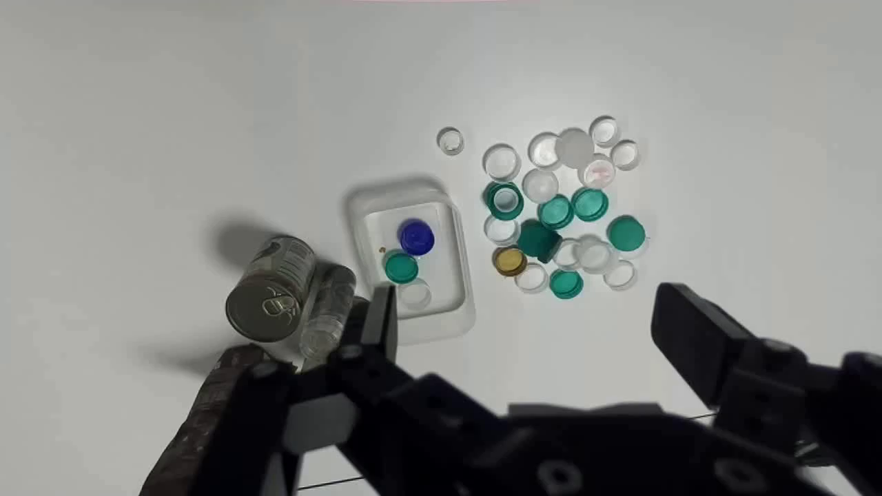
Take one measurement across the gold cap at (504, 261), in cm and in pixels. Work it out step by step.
Physical size ≈ 4.4 cm
Endpoints: (492, 261), (527, 261)
Size in pixels = 527 - 492 = 35 px
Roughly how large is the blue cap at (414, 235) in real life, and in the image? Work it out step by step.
Physical size ≈ 4.6 cm
Endpoints: (407, 220), (424, 254)
Size in pixels = sqrt((424 - 407)^2 + (254 - 220)^2) = 38 px
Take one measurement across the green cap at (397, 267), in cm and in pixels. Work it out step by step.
Physical size ≈ 4.2 cm
Endpoints: (384, 267), (418, 267)
Size in pixels = 418 - 384 = 34 px
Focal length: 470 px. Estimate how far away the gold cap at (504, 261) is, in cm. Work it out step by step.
Depth = focal length * physical size / size in pixels = 470 * 4.4 / 35 = 59.1 cm
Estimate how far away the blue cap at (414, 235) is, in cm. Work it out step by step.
Depth = focal length * physical size / size in pixels = 470 * 4.6 / 38 = 56.9 cm
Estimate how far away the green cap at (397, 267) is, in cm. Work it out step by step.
Depth = focal length * physical size / size in pixels = 470 * 4.2 / 34 = 58.1 cm
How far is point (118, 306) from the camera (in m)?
0.588
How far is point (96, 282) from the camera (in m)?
0.571
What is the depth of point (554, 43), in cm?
48.0
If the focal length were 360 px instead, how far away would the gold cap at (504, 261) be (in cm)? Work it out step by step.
Depth = focal length * physical size / size in pixels = 360 * 4.4 / 35 = 45.3 cm
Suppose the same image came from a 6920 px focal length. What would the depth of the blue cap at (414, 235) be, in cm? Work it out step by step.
Depth = focal length * physical size / size in pixels = 6920 * 4.6 / 38 = 837.7 cm
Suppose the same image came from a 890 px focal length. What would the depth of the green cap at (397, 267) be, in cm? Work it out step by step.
Depth = focal length * physical size / size in pixels = 890 * 4.2 / 34 = 109.9 cm
